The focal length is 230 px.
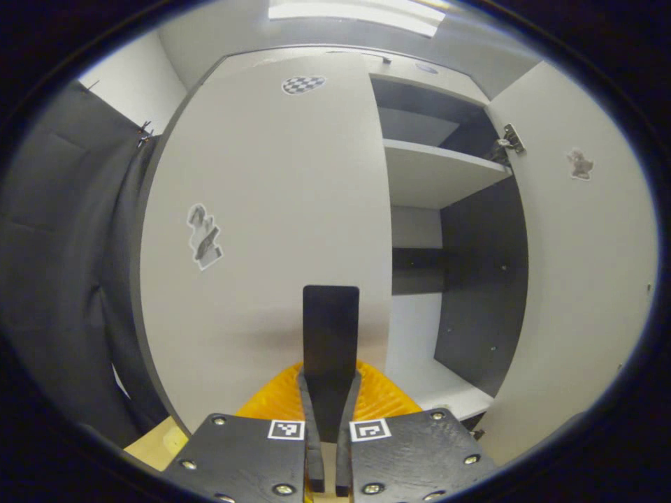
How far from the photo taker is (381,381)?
0.271 feet

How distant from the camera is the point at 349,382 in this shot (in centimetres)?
8.7

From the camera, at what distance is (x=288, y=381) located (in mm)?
86

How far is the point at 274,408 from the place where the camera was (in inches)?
2.47

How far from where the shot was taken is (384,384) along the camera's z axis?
0.080 metres

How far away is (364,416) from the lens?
58mm

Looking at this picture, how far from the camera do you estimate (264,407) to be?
0.062m
